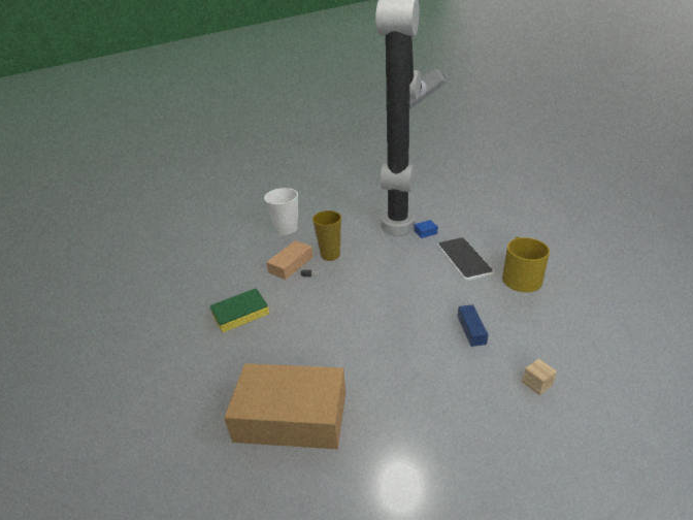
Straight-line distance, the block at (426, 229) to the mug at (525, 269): 28.9 centimetres.
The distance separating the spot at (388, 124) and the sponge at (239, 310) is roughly 52.4 centimetres.
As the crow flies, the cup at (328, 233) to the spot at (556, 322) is 51.5 centimetres.
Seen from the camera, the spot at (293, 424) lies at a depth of 71.1 centimetres.
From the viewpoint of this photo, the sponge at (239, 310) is 97.8 centimetres away.
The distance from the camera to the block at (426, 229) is 118.8 centimetres.
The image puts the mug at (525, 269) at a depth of 97.5 centimetres.
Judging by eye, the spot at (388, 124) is 107.1 centimetres from the camera.
